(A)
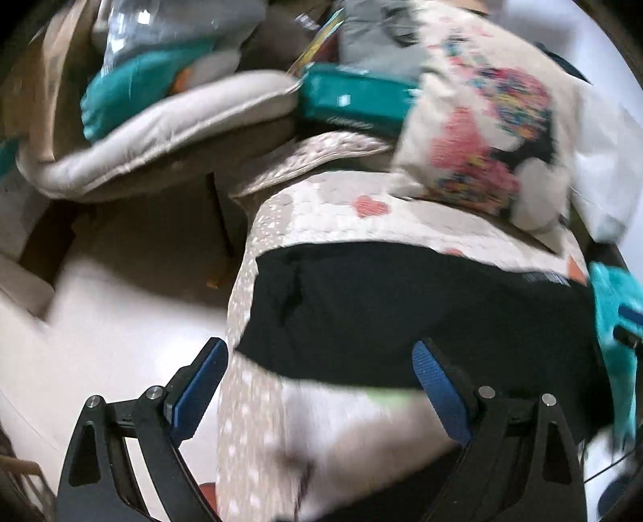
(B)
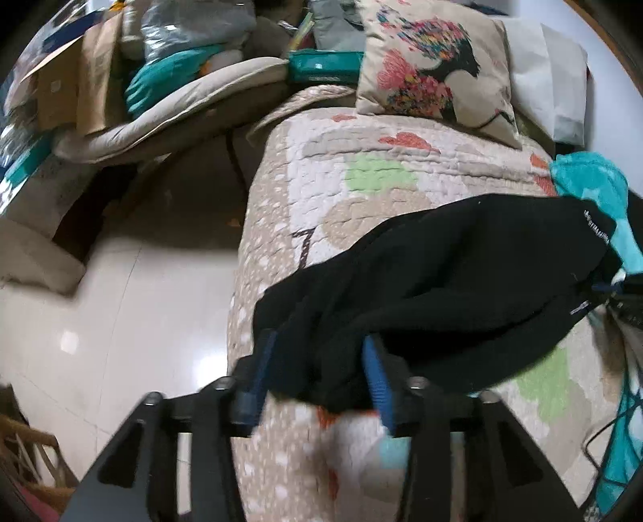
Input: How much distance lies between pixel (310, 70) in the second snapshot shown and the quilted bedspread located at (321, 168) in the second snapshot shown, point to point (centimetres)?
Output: around 30 centimeters
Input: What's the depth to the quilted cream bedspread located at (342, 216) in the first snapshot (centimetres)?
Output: around 27 centimeters
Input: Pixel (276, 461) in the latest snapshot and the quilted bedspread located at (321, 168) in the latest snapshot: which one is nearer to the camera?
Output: pixel (276, 461) in the latest snapshot
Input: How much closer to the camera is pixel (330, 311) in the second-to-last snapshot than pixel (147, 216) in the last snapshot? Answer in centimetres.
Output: 55 centimeters
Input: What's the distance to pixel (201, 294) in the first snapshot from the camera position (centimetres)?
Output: around 57 centimeters
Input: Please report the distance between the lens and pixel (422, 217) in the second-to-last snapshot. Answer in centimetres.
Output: around 29 centimeters
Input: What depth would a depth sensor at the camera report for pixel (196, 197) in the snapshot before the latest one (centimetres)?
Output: around 74 centimeters
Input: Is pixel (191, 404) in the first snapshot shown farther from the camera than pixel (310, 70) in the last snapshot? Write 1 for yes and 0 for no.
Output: 0
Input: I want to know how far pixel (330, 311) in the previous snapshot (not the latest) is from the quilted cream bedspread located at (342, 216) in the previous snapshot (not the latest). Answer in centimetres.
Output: around 12 centimeters
